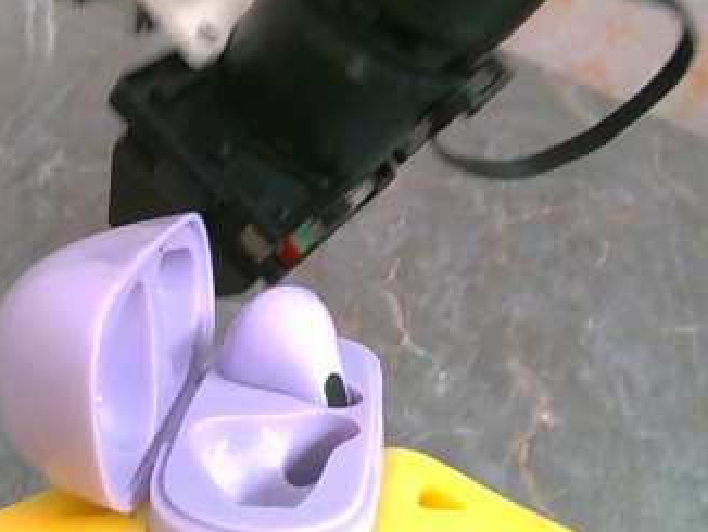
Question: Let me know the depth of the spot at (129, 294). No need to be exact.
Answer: 3 in.

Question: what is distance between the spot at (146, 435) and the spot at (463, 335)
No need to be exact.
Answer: 13 in.

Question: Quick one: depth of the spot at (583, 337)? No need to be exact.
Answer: 17 in.

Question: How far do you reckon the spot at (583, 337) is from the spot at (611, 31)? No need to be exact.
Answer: 13 in.

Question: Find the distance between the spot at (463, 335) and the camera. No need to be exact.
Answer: 16 in.

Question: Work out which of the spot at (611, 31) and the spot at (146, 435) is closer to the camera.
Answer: The spot at (146, 435).

